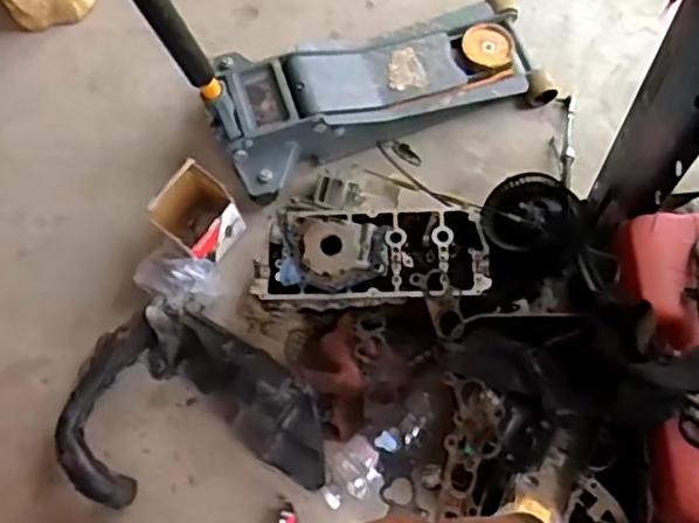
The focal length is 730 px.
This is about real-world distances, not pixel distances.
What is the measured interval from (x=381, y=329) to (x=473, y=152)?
430 millimetres

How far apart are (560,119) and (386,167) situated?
0.368 metres

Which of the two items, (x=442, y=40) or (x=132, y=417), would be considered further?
(x=442, y=40)

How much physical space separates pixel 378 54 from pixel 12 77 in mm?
776

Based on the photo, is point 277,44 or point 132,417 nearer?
point 132,417

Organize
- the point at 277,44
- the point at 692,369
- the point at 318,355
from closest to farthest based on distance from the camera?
the point at 692,369, the point at 318,355, the point at 277,44

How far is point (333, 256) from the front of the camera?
124.4 centimetres

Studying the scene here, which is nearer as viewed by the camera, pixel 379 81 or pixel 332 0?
pixel 379 81

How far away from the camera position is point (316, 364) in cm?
129.0

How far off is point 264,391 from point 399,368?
10.05 inches

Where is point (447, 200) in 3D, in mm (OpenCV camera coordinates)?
(180, -113, 1345)

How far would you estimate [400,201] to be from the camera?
56.64 inches

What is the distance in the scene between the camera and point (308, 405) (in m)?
1.245

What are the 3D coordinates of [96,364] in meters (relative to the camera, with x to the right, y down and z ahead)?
(-0.441, 0.180, 1.273)

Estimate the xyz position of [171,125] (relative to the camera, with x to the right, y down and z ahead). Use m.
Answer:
(-0.373, -0.285, 1.527)

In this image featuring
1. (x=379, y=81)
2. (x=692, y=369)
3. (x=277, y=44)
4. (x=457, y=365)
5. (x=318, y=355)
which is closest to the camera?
(x=692, y=369)

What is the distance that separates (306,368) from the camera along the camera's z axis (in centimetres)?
129.0

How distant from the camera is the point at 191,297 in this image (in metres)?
1.298

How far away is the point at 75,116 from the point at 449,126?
2.537 ft

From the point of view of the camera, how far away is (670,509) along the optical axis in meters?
1.076

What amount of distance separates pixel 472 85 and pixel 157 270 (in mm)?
706

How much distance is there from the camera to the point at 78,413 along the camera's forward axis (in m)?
1.261

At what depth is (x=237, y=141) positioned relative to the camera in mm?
1350
